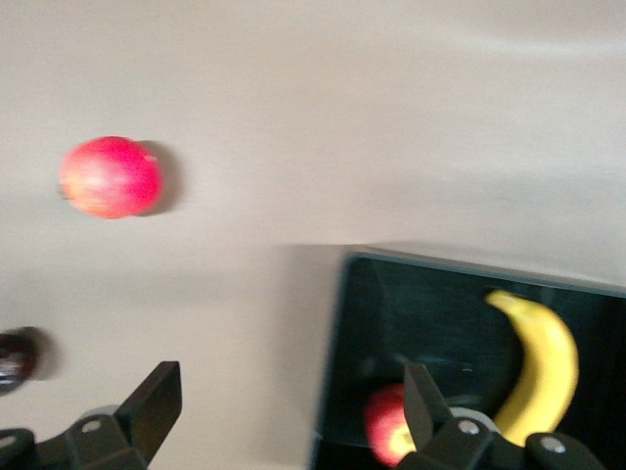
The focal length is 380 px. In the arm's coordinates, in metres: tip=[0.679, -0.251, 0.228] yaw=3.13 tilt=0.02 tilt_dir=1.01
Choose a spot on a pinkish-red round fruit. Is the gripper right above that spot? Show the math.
Pinkish-red round fruit: at (111, 180)
Where the gripper would land: (309, 275)
Error right in the picture ~ -0.161 m
Error up in the picture ~ 0.098 m
Picture right, in the arm's axes = (cos(yaw), sin(yaw)) = (cos(3.13), sin(3.13)) = (-1.000, 0.012)
Picture up, in the arm's axes = (-sin(yaw), cos(yaw)) = (-0.012, -1.000)
Move = error right * picture right + error up * picture up = -0.161 * (-1.000, 0.012) + 0.098 * (-0.012, -1.000) = (0.160, -0.100) m
New position = tip + move = (0.679, -0.251) + (0.160, -0.100) = (0.839, -0.351) m
Length of the move = sqrt(0.160**2 + (-0.100)**2) = 0.189 m
Lined up (within 0.02 m)? 0.189 >= 0.02, so no
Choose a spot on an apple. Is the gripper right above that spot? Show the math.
Apple: at (387, 433)
Where the gripper would land: (309, 275)
Error right in the picture ~ 0.071 m
Error up in the picture ~ -0.135 m
Picture right, in the arm's axes = (cos(yaw), sin(yaw)) = (cos(3.13), sin(3.13)) = (-1.000, 0.012)
Picture up, in the arm's axes = (-sin(yaw), cos(yaw)) = (-0.012, -1.000)
Move = error right * picture right + error up * picture up = 0.071 * (-1.000, 0.012) + (-0.135) * (-0.012, -1.000) = (-0.069, 0.136) m
New position = tip + move = (0.679, -0.251) + (-0.069, 0.136) = (0.610, -0.115) m
Length of the move = sqrt((-0.069)**2 + 0.136**2) = 0.153 m
Lined up (within 0.02 m)? 0.153 >= 0.02, so no
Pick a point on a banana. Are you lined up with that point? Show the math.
Banana: at (535, 406)
Where the gripper would land: (309, 275)
Error right in the picture ~ 0.219 m
Error up in the picture ~ -0.126 m
Picture right, in the arm's axes = (cos(yaw), sin(yaw)) = (cos(3.13), sin(3.13)) = (-1.000, 0.012)
Picture up, in the arm's axes = (-sin(yaw), cos(yaw)) = (-0.012, -1.000)
Move = error right * picture right + error up * picture up = 0.219 * (-1.000, 0.012) + (-0.126) * (-0.012, -1.000) = (-0.217, 0.129) m
New position = tip + move = (0.679, -0.251) + (-0.217, 0.129) = (0.462, -0.122) m
Length of the move = sqrt((-0.217)**2 + 0.129**2) = 0.252 m
Lined up (within 0.02 m)? 0.252 >= 0.02, so no
